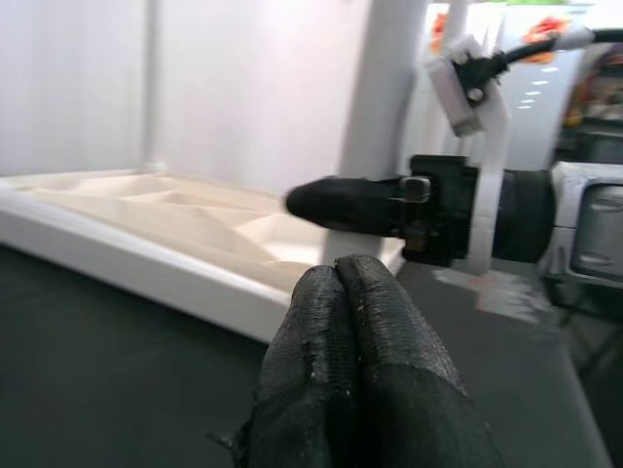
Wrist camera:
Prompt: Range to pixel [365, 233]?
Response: about 0.225 metres

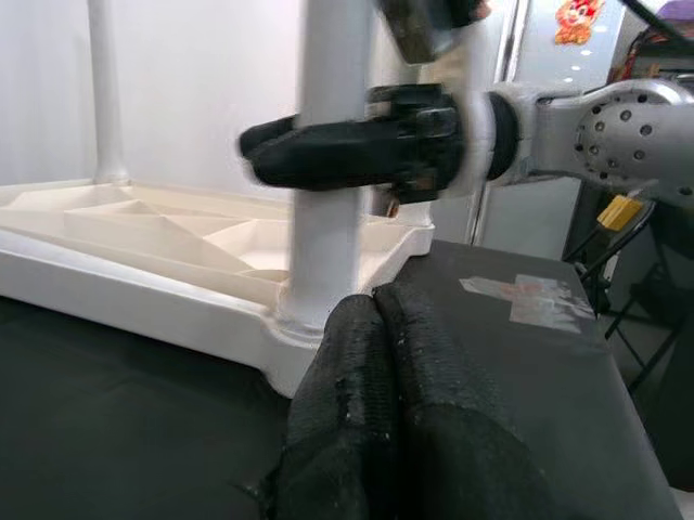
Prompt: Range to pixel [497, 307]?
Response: about 0.452 metres

